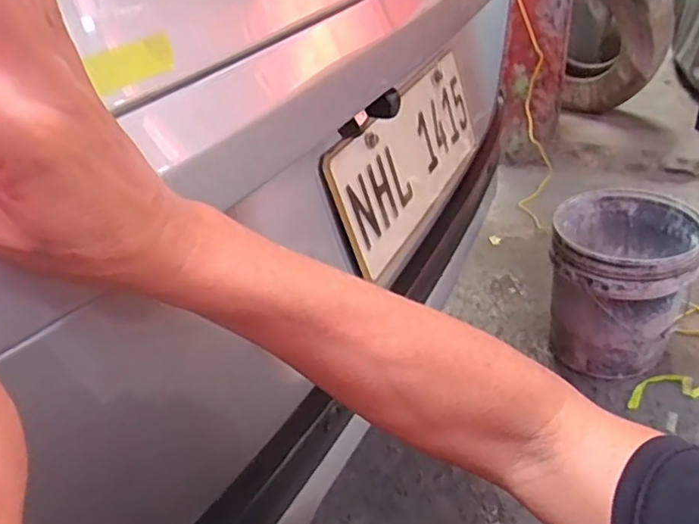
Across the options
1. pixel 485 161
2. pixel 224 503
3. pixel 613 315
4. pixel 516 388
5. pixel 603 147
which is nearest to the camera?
pixel 516 388

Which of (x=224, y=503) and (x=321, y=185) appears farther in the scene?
(x=321, y=185)

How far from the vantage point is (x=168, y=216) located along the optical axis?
289 millimetres

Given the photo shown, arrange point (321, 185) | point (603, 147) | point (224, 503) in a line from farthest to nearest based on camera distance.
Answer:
point (603, 147)
point (321, 185)
point (224, 503)

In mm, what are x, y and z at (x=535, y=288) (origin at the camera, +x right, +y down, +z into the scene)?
(495, 74, 1584)

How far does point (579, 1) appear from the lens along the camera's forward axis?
2607mm

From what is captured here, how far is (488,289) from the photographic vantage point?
5.322 feet

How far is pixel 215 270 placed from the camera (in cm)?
29.2

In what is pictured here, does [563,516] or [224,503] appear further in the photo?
[224,503]

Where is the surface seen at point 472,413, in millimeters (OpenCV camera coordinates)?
(68, 84, 324)

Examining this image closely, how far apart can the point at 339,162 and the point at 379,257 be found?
0.112 meters

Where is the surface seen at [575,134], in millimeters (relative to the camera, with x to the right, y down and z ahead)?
(811, -448, 2205)

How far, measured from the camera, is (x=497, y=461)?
332 millimetres

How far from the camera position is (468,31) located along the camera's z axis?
0.870 m

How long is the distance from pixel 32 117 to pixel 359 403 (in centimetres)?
20.0

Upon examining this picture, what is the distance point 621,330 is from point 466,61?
25.43 inches

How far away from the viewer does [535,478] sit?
31.9 cm

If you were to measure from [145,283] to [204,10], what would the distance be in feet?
4.198

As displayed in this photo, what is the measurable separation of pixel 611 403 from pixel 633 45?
4.623ft

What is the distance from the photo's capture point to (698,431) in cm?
113.8

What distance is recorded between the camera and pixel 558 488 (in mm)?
307

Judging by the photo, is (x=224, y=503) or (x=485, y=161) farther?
(x=485, y=161)

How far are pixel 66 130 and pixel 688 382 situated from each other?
52.26 inches
